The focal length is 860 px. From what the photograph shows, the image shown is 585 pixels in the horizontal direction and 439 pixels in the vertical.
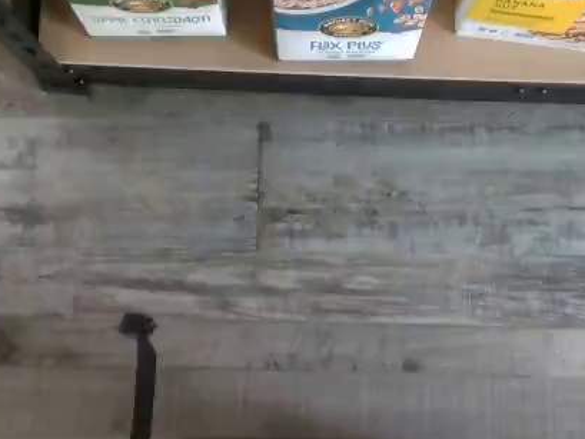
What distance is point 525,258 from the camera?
84.8cm

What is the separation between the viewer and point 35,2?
2.590ft

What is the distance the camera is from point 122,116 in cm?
87.9

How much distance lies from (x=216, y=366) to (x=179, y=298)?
0.253ft

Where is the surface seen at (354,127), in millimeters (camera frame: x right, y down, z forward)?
(62, -92, 870)

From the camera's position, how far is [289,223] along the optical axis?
85.9cm

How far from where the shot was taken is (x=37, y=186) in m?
0.873

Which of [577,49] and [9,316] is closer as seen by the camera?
[577,49]

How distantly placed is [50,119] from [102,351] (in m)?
0.239

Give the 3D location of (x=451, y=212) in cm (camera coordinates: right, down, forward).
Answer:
(15.8, -0.7, 85.6)

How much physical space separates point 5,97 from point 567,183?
571mm

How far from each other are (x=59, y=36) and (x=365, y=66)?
28.3cm

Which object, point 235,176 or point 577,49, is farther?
point 235,176

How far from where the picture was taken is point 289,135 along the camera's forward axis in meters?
0.871

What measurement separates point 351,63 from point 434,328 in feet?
0.881

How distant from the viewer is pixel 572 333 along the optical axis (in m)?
0.838

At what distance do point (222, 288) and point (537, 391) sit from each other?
32.4cm

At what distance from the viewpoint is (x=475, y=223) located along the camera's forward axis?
2.801 feet

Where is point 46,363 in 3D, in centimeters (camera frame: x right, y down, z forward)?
(-24.1, 14.2, 85.1)

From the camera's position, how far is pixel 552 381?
833mm
